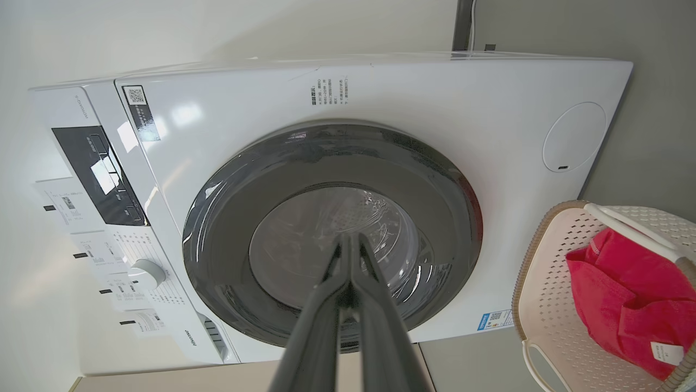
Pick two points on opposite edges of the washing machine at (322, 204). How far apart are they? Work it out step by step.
Real span ≈ 76.2 cm
Endpoints: (104, 222), (583, 183)
Span in the image = √((583 − 104)² + (222 − 183)²) = 481 px
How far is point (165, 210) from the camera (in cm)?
38.4
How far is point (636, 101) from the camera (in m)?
0.357
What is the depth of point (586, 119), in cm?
36.5
